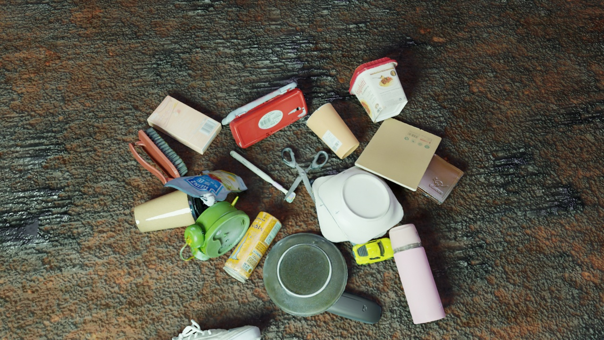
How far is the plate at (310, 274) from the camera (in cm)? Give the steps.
Opposite edges: (262, 274), (347, 274)
Real size across the line of sight ≈ 17.8 cm
Apparent size = 347 - 262 = 85 px
Focal length ≈ 430 px
Distance from the camera = focal length · real size / apparent size = 430 · 17.8 / 85 = 90.0 cm
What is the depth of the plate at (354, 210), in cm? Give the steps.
Opposite edges: (315, 204), (396, 204)
Real size across the line of sight ≈ 18.2 cm
Apparent size = 396 - 315 = 81 px
Distance from the camera = focal length · real size / apparent size = 430 · 18.2 / 81 = 96.6 cm
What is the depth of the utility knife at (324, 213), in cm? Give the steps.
Opposite edges: (320, 177), (335, 242)
Real size across the line of sight ≈ 15.2 cm
Apparent size = √((335 - 320)² + (242 - 177)²) = 67 px
Distance from the camera = focal length · real size / apparent size = 430 · 15.2 / 67 = 97.6 cm
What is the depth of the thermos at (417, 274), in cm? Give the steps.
Opposite edges: (400, 225), (430, 321)
Real size across the line of sight ≈ 21.4 cm
Apparent size = √((430 - 400)² + (321 - 225)²) = 101 px
Distance from the camera = focal length · real size / apparent size = 430 · 21.4 / 101 = 91.1 cm
